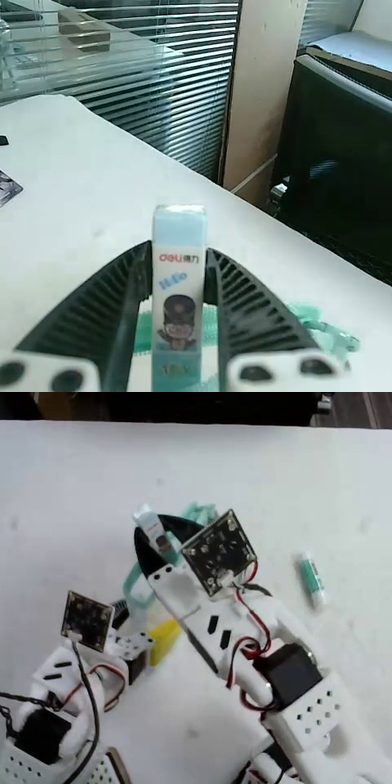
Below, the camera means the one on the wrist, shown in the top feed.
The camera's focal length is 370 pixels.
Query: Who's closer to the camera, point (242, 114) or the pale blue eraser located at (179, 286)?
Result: The pale blue eraser located at (179, 286).
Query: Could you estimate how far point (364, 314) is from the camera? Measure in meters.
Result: 0.401 m.
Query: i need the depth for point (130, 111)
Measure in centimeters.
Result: 100.2 cm.
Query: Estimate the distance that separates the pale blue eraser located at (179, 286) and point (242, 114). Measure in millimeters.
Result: 1236 mm.
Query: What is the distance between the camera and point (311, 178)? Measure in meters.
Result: 0.622 m.
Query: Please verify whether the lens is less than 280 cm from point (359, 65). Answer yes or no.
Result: Yes.
